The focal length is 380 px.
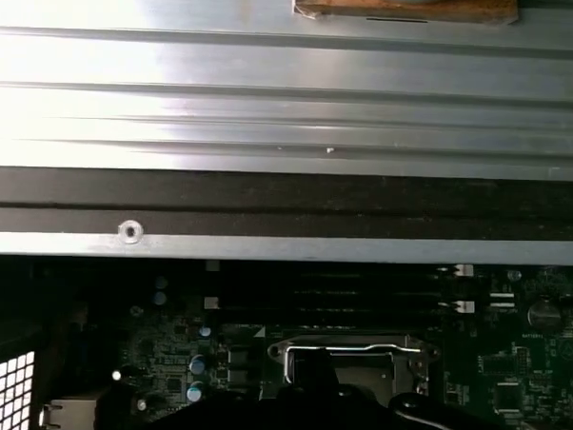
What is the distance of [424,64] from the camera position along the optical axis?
268 mm

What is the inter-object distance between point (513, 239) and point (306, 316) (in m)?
0.16

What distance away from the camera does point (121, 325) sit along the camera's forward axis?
8.64 inches

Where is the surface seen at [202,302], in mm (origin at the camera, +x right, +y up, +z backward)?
(-49, -52, -221)

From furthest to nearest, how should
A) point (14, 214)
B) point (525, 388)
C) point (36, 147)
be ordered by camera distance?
1. point (36, 147)
2. point (525, 388)
3. point (14, 214)

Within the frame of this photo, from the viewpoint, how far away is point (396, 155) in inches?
10.31

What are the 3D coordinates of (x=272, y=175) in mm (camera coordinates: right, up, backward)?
(-3, 8, -79)

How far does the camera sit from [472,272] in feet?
0.70

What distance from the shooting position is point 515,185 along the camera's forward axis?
0.266ft

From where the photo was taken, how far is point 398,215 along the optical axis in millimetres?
80

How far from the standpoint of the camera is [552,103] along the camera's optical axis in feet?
0.88

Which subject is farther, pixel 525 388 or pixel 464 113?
pixel 464 113

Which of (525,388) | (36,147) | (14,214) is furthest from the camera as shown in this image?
(36,147)

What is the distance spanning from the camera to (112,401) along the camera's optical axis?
0.677ft

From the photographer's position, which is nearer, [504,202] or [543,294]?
[504,202]

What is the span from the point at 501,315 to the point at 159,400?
210 mm

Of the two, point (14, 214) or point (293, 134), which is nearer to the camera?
point (14, 214)

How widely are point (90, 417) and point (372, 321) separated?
158mm

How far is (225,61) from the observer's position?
26.3cm

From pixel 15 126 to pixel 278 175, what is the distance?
0.835 ft

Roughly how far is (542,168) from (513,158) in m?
0.02

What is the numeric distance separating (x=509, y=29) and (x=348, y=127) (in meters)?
0.14

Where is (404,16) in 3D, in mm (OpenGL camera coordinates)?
(85, 143, -269)
